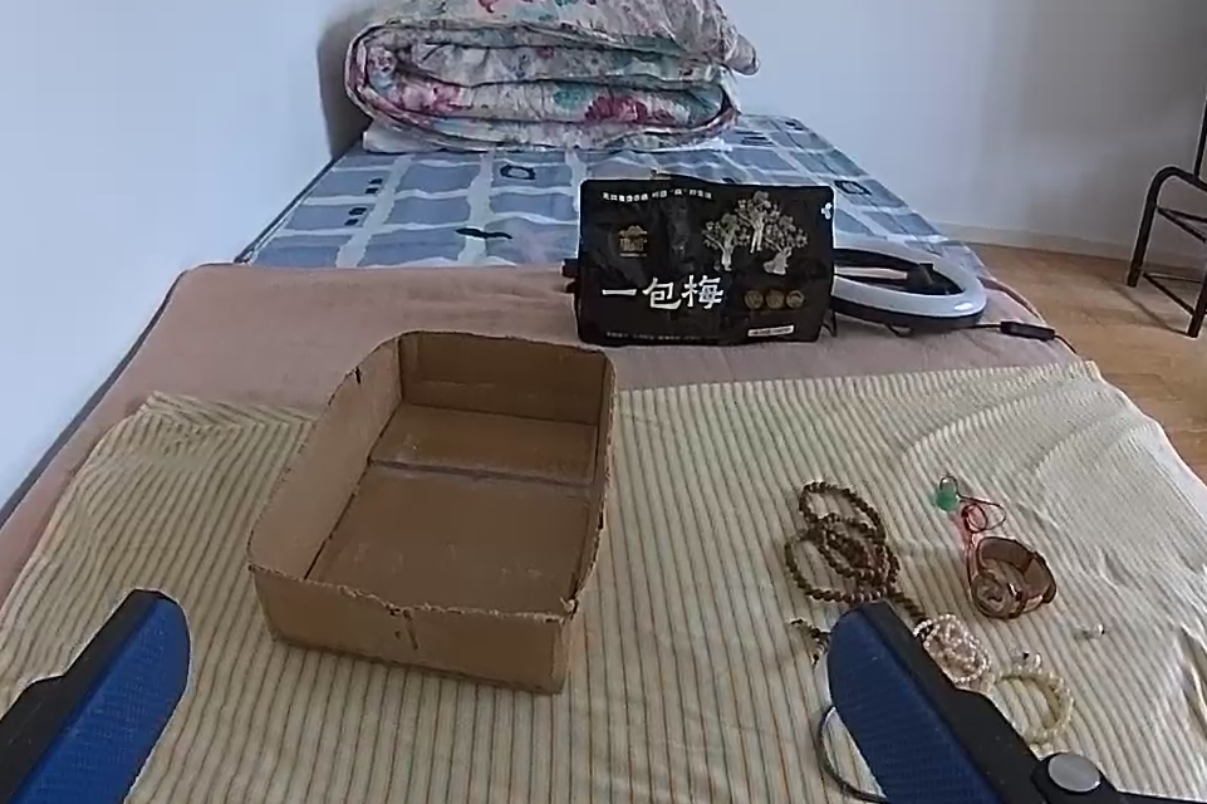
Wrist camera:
Question: How wide should I open the fingers to get around the black snack bag? Measure in inches.
Answer: Around 5.8 inches across.

Question: Between the empty cardboard box seen at column 449, row 521 and the brown-strap watch seen at column 1014, row 584, how far is it? Measure in inches.
Answer: I'd say 14.7 inches.

Question: Out of the brown-strap watch and the striped yellow cloth, which one is the farther away?
Answer: It would be the brown-strap watch.

Question: checking depth order, the empty cardboard box or the black snack bag nearer the camera?
Answer: I'd say the empty cardboard box.

Question: Calculate the distance from the black snack bag seen at column 706, row 264 to the striped yellow cloth seen at column 499, row 798. Measure in inches.
Answer: ~19.4 inches

